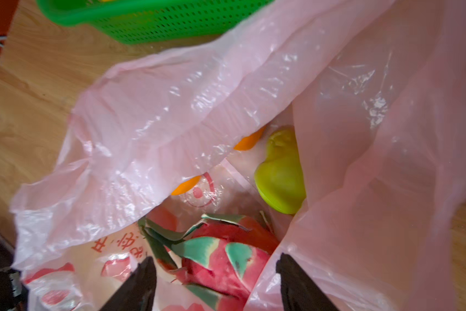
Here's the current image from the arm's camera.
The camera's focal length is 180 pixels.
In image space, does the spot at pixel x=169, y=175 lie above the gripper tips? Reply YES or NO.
YES

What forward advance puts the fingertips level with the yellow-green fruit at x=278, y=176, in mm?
85 millimeters

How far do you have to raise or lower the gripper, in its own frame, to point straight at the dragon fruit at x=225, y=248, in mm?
down: 45 millimeters

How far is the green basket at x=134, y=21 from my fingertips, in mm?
264 millimeters

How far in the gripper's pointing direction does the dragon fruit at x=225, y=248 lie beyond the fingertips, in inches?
1.8 inches

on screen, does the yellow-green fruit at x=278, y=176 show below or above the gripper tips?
above

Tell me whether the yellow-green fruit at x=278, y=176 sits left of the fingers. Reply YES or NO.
NO

